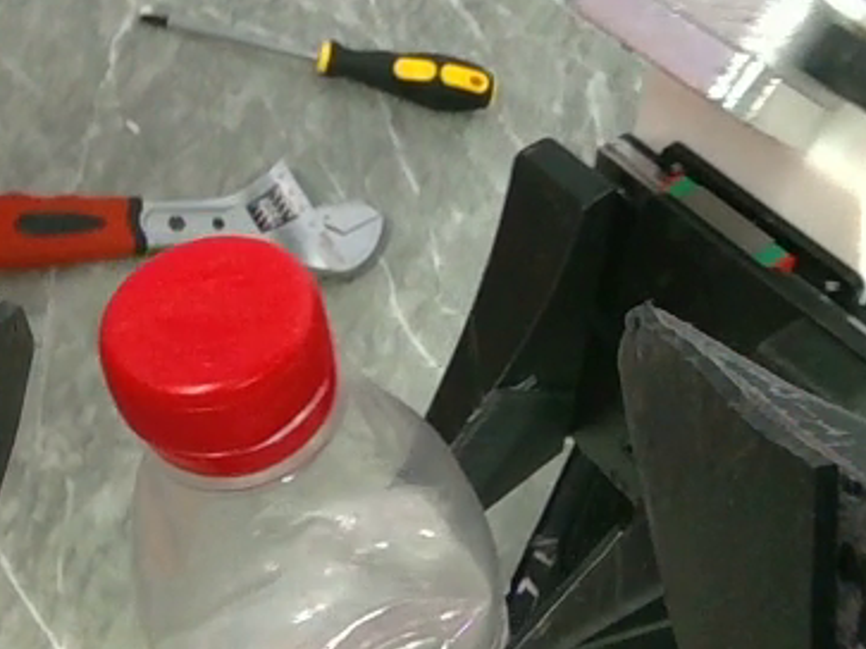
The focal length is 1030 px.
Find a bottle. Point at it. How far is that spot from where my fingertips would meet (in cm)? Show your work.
Where the fingertips would meet: pixel (320, 323), depth ≈ 14.9 cm
Bottle: pixel (311, 530), depth ≈ 16.5 cm
Forward = object depth − fingertip depth = 16.5 − 14.9 = 1.6 cm
Right of the fingertips ≈ -0.2 cm
Down from the fingertips ≈ 3.5 cm
Distance = √(forward² + right² + down²) = √(1.6² + (-0.2)² + 3.5²) = 3.9 cm
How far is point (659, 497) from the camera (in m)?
0.129
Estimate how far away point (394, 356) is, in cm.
51.7
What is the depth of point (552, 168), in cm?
21.8
